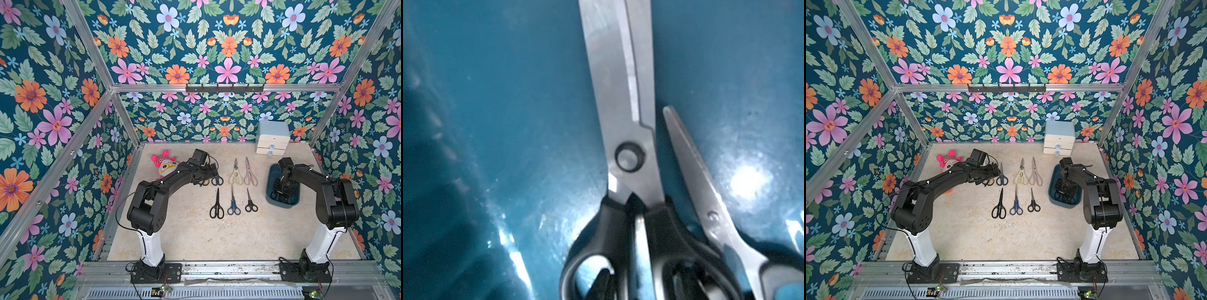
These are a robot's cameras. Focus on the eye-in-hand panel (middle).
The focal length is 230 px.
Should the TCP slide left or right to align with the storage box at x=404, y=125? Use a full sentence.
With respect to the fingers, the storage box at x=404, y=125 is located on the left.
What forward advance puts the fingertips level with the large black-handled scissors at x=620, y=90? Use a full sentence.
In the gripper's forward direction, the gap from the tips to the large black-handled scissors at x=620, y=90 measures 0.6 cm.
